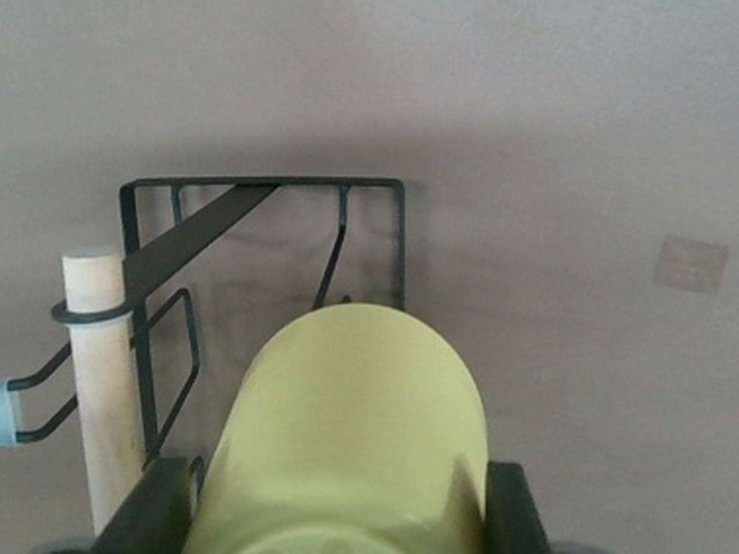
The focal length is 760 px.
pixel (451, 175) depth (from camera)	34.1 centimetres
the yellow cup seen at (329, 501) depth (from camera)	13.4 centimetres
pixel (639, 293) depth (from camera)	34.6 centimetres
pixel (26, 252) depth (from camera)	37.6 centimetres
